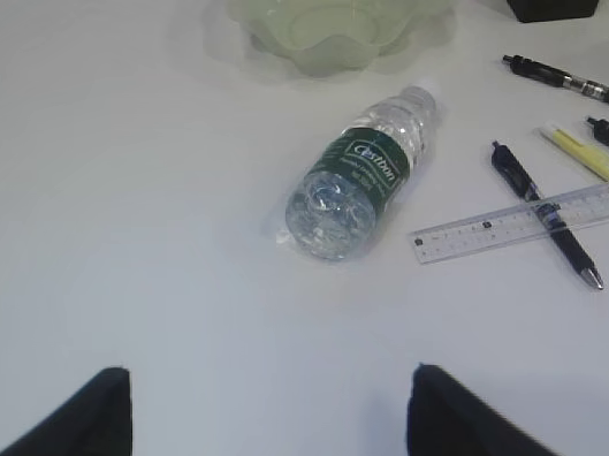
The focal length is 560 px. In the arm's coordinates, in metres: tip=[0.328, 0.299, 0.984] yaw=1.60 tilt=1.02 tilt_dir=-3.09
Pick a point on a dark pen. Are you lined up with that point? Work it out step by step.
Dark pen: pixel (545, 214)
Spot straight below the gripper: below the image
Error right in the image ≈ 0.196 m
Error up in the image ≈ 0.229 m
Image right, in the arm's axes = (cos(yaw), sin(yaw)) = (cos(1.60), sin(1.60)) = (-0.029, 1.000)
Image up, in the arm's axes = (-sin(yaw), cos(yaw)) = (-1.000, -0.029)
Move = error right × image right + error up × image up = 0.196 × (-0.029, 1.000) + 0.229 × (-1.000, -0.029) = (-0.235, 0.189) m
Goal = tip + move = (0.328, 0.299) + (-0.235, 0.189) = (0.093, 0.488) m
Length of the move = √((-0.235)² + 0.189²) = 0.302 m
Lined up (within 0.02 m)? 0.302 ≥ 0.02, so no
